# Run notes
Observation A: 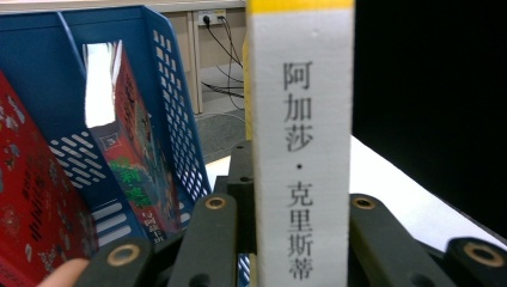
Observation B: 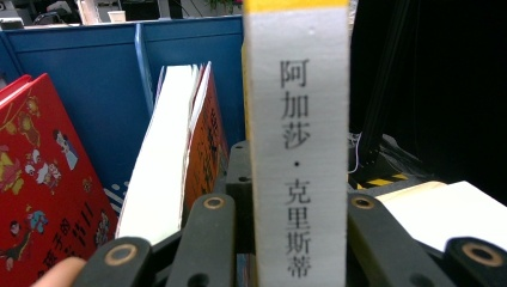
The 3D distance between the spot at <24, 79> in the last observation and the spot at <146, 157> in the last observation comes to 0.13 m.
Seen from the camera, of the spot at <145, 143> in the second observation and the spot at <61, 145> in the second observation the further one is the spot at <61, 145> in the second observation.
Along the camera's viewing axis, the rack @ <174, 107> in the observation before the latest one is 0.32 m out.
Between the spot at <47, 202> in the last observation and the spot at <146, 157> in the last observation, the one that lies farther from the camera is the spot at <47, 202> in the last observation.
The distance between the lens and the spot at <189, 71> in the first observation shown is 1.67 m.
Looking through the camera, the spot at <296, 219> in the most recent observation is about 0.05 m away.
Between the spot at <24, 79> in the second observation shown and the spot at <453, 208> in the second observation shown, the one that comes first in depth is the spot at <24, 79> in the second observation shown.
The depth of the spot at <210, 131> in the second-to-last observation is 1.70 m.
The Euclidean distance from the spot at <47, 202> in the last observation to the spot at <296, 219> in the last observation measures 0.15 m.
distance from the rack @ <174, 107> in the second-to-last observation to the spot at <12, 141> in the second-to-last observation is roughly 0.16 m
